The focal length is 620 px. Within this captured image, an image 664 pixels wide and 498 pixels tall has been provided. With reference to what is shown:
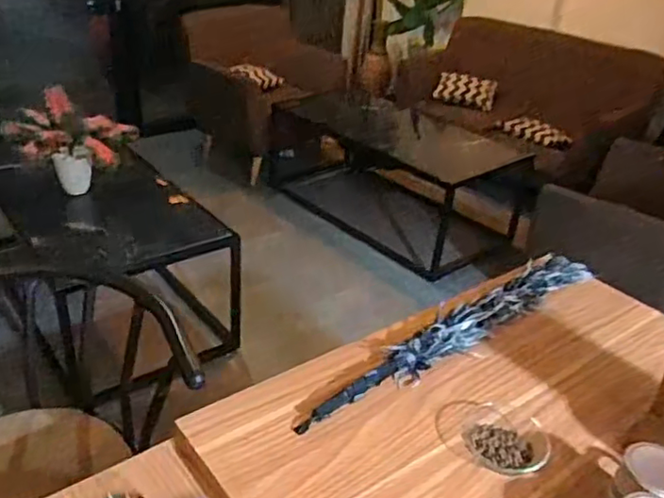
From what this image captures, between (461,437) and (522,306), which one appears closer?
(461,437)

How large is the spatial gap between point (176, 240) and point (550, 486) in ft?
6.285

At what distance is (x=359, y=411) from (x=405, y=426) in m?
0.060

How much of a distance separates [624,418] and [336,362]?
38.2 centimetres

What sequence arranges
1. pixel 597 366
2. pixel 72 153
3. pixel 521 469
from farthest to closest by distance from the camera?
pixel 72 153
pixel 597 366
pixel 521 469

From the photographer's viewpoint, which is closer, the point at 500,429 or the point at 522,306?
the point at 500,429

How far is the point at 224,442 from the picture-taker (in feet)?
2.511

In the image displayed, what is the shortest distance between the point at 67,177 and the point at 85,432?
1434 millimetres

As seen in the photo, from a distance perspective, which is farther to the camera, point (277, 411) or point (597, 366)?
point (597, 366)

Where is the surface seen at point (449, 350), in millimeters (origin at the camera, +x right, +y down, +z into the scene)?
(170, 148, 920)

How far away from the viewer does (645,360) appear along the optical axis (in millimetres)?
1038

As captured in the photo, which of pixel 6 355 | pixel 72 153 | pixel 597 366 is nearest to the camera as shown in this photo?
pixel 597 366

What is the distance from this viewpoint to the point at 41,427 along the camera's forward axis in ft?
3.227

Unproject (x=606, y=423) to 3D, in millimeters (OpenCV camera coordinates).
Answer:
(355, 226, 830)

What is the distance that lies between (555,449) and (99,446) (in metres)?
0.711

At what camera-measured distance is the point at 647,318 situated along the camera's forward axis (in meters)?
1.069

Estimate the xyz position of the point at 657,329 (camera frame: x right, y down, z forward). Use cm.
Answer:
(53.2, 13.2, 105.6)

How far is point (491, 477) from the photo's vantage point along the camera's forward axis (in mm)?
751

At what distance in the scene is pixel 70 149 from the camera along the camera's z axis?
2142 millimetres

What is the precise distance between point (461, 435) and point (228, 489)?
0.301 meters

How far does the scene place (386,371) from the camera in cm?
86.9

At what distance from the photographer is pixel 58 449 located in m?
0.992

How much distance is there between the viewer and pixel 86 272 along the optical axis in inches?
86.58
